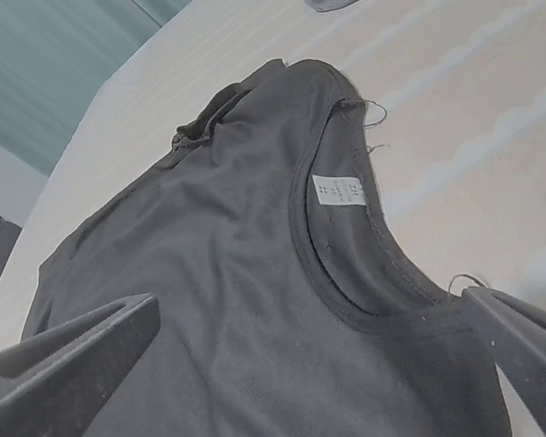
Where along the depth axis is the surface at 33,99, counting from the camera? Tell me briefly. 1.77 m or so.
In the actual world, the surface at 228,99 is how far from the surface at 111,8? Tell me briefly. About 1.57 m.
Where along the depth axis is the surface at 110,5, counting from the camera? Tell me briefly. It's about 1.34 m away.
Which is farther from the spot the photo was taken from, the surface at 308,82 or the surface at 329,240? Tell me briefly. It's the surface at 308,82.
